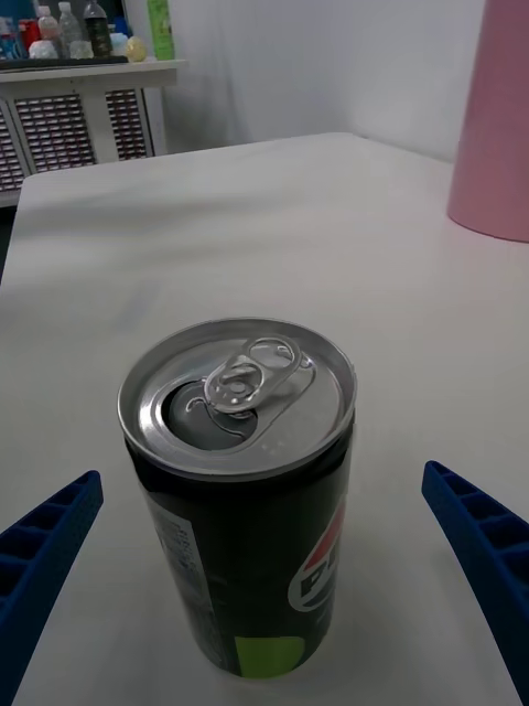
| range to the pink bin located at (492, 121) | 37.1cm. |
| camera depth of the point at (349, 566) | 16.4cm. |
| nearer item, the point at (86, 287) vs the point at (123, 134) | The point at (86, 287). |
